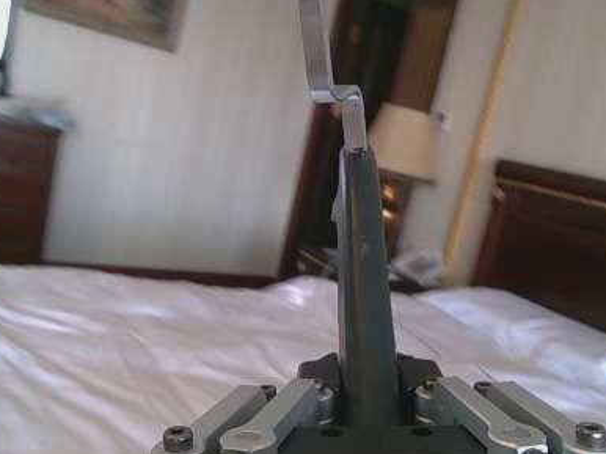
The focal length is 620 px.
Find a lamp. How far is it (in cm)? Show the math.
Pixel: (402, 132)
Edge pixels: (403, 107), (403, 176)
Apparent size = 176 - 107 = 69 px
Actual size ≈ 33.1 cm
Distance = focal length * actual size / apparent size = 620 * 33.1 / 69 = 297.4 cm
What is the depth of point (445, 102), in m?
3.075
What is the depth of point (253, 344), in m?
1.507
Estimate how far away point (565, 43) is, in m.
2.513
